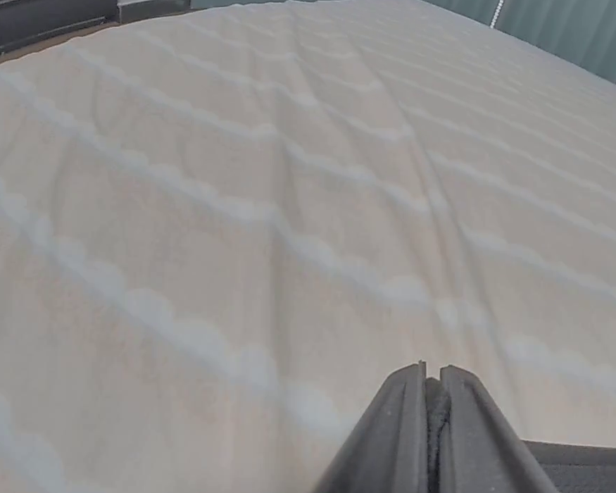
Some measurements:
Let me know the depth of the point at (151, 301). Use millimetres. Estimated at 171 millimetres.
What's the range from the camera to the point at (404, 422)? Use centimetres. Estimated at 7.3 centimetres.
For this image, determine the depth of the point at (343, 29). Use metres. Estimated at 0.520 metres.
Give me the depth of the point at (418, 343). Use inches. Maybe 6.6 inches.
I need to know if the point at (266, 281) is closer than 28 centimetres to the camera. yes
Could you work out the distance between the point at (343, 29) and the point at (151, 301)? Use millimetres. Roughly 518 millimetres.
